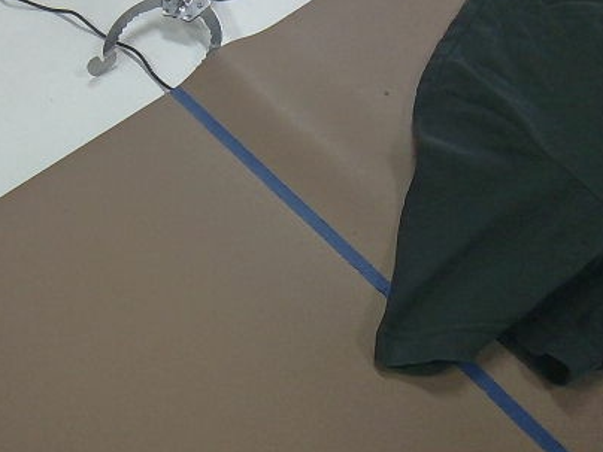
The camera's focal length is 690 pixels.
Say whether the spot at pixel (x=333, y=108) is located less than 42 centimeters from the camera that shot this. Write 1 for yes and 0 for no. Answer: 0
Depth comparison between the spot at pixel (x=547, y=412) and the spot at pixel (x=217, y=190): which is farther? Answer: the spot at pixel (x=217, y=190)
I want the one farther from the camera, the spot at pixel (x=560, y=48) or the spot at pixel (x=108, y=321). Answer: the spot at pixel (x=560, y=48)
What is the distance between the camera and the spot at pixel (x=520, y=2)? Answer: 59.6 centimeters
